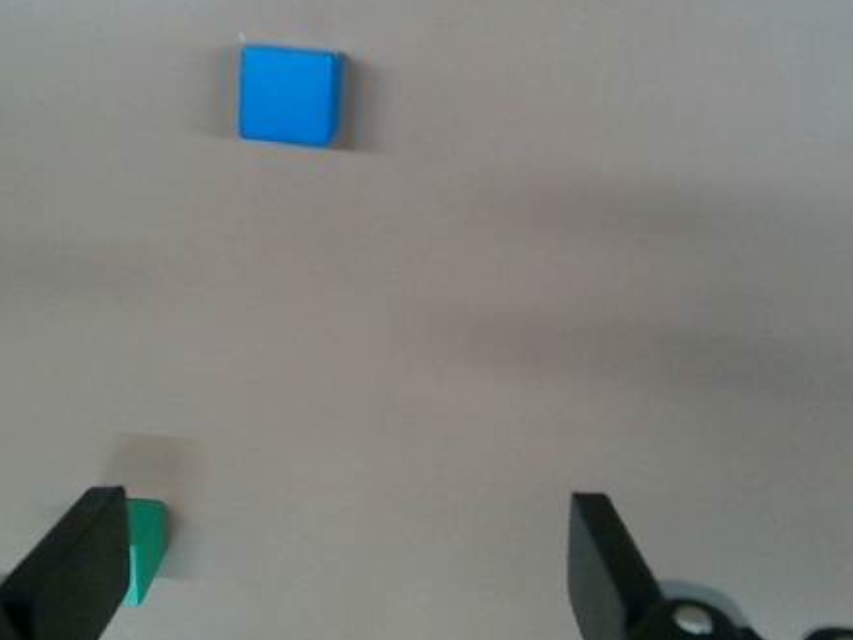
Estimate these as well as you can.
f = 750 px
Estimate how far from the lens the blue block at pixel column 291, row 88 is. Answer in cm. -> 41.0cm
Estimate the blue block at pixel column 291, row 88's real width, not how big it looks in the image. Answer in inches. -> 2.1in
